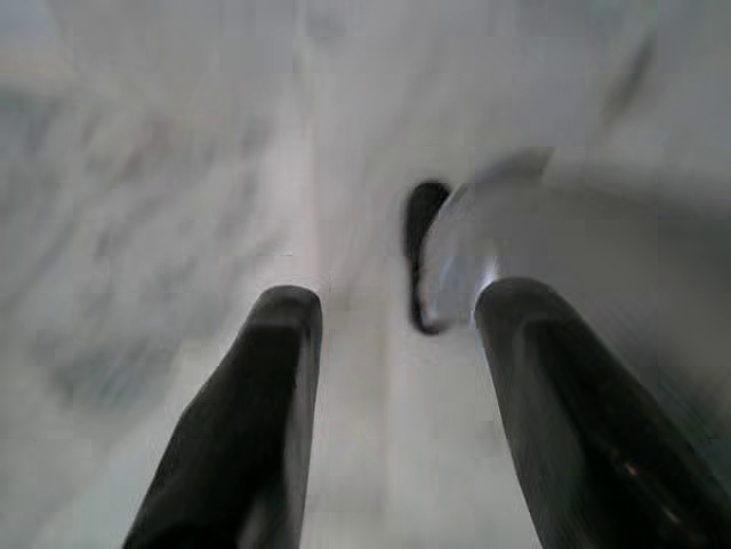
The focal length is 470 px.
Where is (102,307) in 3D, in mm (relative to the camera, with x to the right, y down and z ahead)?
(-365, 45, 633)

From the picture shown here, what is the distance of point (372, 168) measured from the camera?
0.596 meters

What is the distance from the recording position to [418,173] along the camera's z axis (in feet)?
1.939

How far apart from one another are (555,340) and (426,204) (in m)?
0.534

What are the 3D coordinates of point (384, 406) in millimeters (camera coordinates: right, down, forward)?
(22, 180, 630)

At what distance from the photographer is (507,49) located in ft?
1.888

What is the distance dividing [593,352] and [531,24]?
2.034ft

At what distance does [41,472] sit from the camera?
0.708 m

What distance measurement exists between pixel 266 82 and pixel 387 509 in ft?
1.957

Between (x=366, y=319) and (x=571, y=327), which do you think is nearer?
(x=571, y=327)

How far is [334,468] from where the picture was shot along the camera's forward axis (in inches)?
25.33

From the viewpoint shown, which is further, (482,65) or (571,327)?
(482,65)

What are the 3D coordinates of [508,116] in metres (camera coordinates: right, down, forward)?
(0.176, -0.198, 0.580)

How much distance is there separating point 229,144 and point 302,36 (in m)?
0.165

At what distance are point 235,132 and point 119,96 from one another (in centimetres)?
16.0

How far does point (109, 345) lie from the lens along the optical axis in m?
0.639

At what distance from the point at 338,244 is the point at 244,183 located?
0.478 ft

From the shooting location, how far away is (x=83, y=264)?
2.059 ft

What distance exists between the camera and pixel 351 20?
0.577 meters

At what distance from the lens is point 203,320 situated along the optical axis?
0.628 m

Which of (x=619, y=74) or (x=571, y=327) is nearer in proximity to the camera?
(x=571, y=327)
